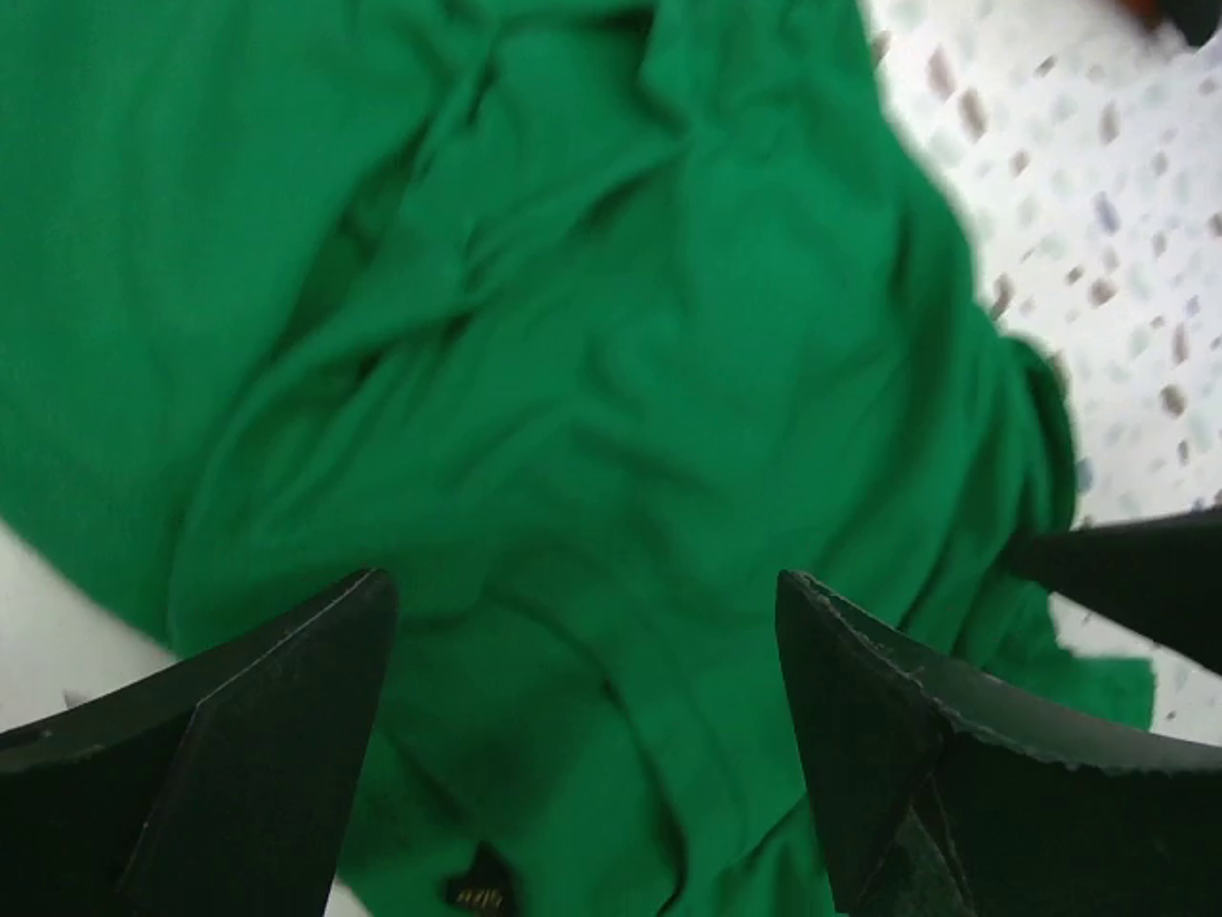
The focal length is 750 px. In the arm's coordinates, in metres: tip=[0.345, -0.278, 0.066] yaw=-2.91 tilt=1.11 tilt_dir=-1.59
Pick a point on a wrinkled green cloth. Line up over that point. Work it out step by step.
Wrinkled green cloth: pixel (573, 383)
Where the gripper would land: (518, 593)
Error right in the image ≈ 0.008 m
Error up in the image ≈ 0.052 m
Image right, in the arm's axes = (cos(yaw), sin(yaw)) = (cos(-2.91), sin(-2.91)) = (-0.973, -0.230)
Image up, in the arm's axes = (-sin(yaw), cos(yaw)) = (0.230, -0.973)
Move = error right * image right + error up * image up = 0.008 * (-0.973, -0.230) + 0.052 * (0.230, -0.973) = (0.004, -0.052) m
Goal = tip + move = (0.345, -0.278) + (0.004, -0.052) = (0.349, -0.330) m
Length of the move = sqrt(0.004^2 + (-0.052)^2) = 0.052 m
Lined up before the move (within 0.02 m)? 0.052 >= 0.02, so no
